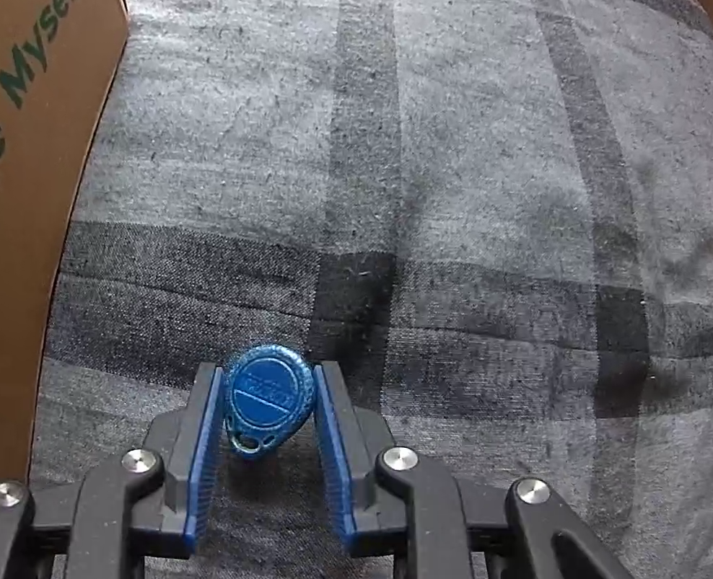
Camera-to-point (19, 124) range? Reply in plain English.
Relative to the camera, point (19, 124) sits at a depth of 9.7 centimeters.

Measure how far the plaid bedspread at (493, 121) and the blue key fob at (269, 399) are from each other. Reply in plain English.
The actual distance between the plaid bedspread at (493, 121) and the blue key fob at (269, 399) is close to 14.9 centimeters.

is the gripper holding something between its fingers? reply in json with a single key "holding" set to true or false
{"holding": true}

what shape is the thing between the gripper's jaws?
it's a rounded teardrop shape with a small hole at the narrow end.

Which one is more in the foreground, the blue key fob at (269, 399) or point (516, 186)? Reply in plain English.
Of the blue key fob at (269, 399) and point (516, 186), nearest the camera position is the blue key fob at (269, 399).

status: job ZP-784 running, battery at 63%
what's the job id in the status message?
ZP-784

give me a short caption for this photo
gripper holding a blue key fob over plaid fabric

